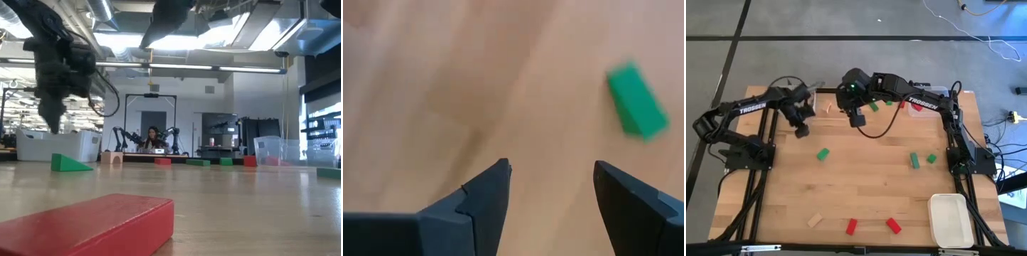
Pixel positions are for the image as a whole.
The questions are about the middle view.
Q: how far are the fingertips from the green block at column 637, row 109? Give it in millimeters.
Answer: about 120 millimeters
